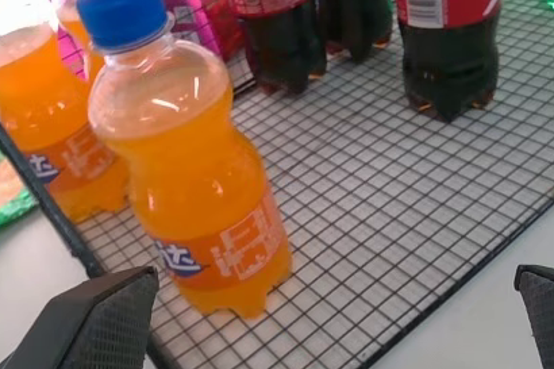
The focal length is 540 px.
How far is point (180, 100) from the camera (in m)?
0.192
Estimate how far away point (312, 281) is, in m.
0.275
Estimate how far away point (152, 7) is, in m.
0.179
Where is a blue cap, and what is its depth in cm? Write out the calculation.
Location: (123, 14)
Opposite edges: (84, 25), (161, 0)
Apparent span = √((161 − 84)² + (25 − 0)²) = 81 px
Physical span ≈ 2.7 cm
Depth = focal length × physical span ÷ apparent span = 540 × 2.7 ÷ 81 = 18.0 cm
